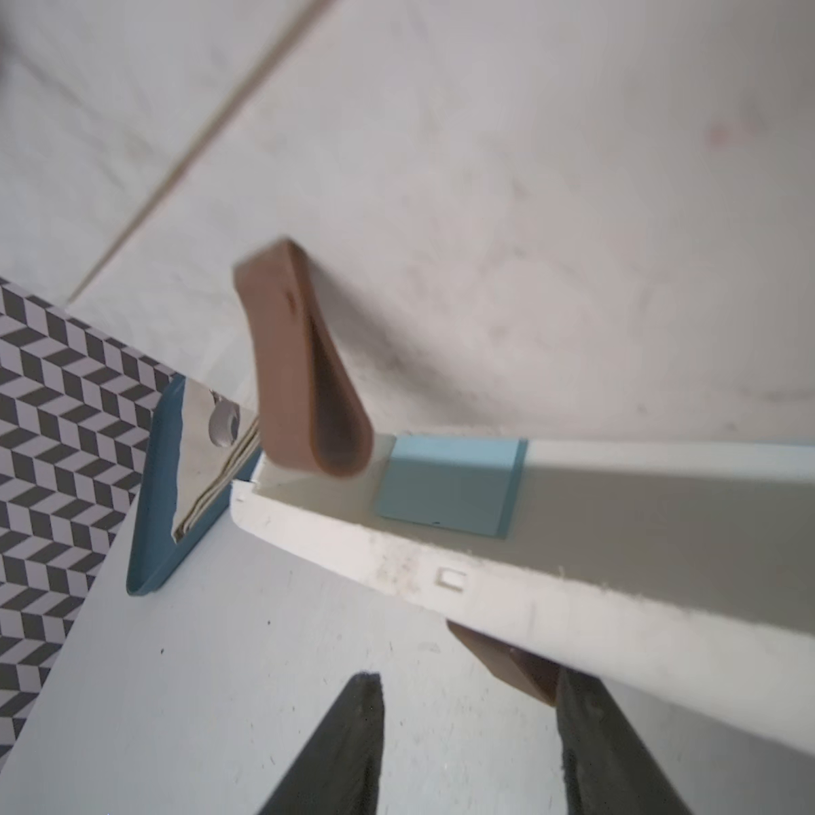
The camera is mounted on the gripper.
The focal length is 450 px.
**How far does the arm still need to advance before the fingertips are even with the dark blue tray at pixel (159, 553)? Give it in inches. A rough figure will do.**
9

**Check the distance from my fingertips to the beige cloth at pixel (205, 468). Give it in inches. A rough figure will do.**
14

**How far left or right should I steer the arm to line up with the dark blue tray? Give it in inches. A rough figure will do.**
left 10

